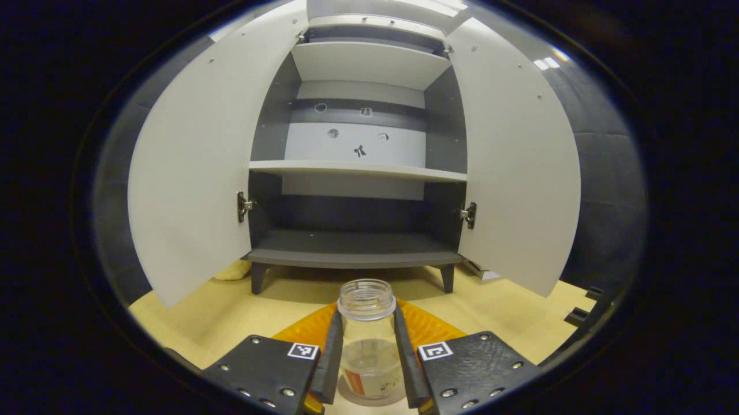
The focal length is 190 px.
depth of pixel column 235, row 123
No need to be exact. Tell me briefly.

Around 219 mm.

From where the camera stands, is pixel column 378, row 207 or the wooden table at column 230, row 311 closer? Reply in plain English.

The wooden table at column 230, row 311, by the look of it.

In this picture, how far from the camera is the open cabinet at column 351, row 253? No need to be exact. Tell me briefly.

393 mm or so.

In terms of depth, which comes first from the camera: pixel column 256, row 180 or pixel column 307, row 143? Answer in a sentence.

Pixel column 256, row 180 is nearer.

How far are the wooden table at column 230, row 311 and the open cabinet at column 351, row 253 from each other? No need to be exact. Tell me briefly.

Looks like 336 mm.

